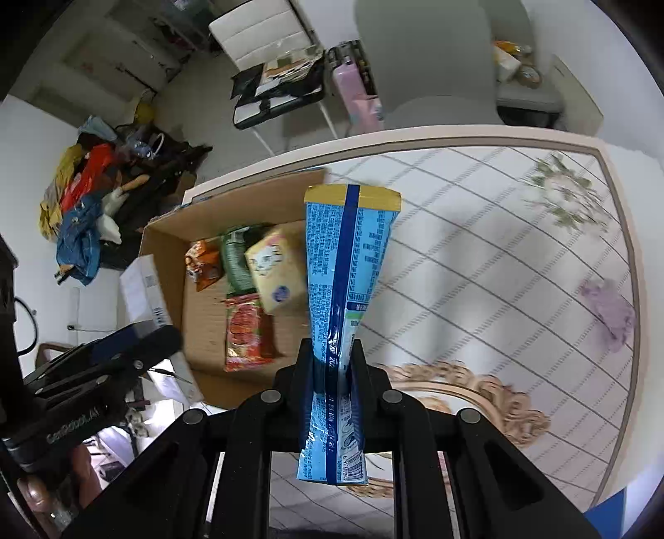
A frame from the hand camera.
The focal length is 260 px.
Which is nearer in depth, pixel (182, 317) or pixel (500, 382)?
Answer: Pixel (500, 382)
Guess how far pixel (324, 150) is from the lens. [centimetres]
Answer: ~38.3 cm
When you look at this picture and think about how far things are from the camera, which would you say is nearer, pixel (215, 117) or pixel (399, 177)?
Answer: Pixel (399, 177)
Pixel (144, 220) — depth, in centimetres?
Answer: ~155.1 cm
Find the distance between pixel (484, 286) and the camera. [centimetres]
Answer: ~27.7 cm
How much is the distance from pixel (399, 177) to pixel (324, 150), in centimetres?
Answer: ~13.7 cm
